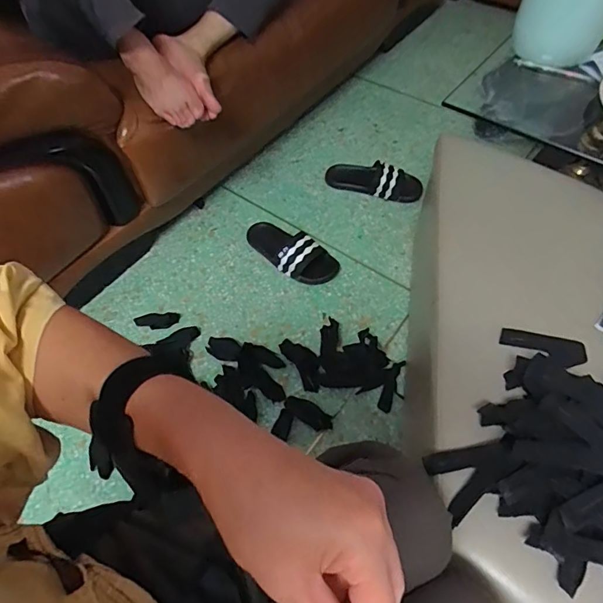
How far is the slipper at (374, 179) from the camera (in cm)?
121.4
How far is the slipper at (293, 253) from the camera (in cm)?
109.9
